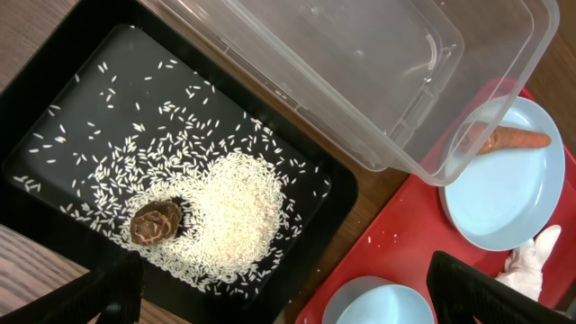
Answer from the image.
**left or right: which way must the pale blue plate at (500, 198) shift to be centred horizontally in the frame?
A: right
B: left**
B

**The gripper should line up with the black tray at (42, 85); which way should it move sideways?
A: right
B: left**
B

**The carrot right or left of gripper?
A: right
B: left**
A

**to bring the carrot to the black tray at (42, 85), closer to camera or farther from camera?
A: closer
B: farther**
A

